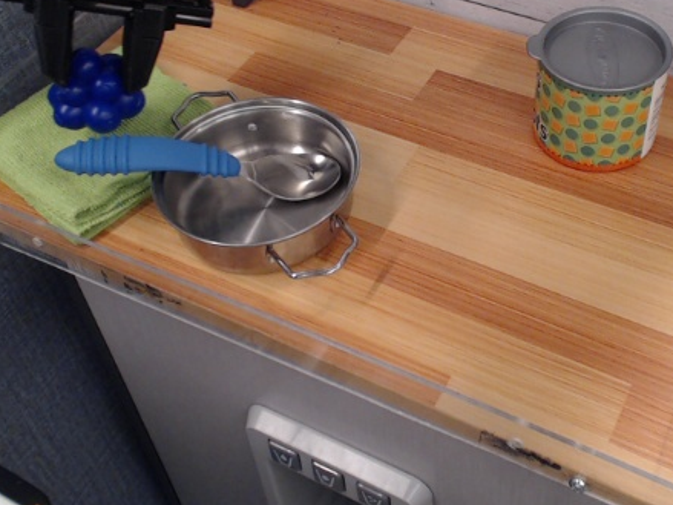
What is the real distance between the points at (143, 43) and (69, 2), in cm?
3.7
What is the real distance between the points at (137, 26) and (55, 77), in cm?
4.8
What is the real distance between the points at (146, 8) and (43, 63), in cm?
5.6
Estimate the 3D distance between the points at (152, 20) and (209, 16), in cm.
2.8
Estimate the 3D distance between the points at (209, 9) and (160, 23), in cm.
2.5
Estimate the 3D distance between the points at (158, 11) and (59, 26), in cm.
4.5
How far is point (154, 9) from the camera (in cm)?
43.4
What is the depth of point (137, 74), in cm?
45.3
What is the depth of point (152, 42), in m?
0.443
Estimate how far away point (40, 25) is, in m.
0.424
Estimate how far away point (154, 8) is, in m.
0.434
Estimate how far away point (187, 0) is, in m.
0.452
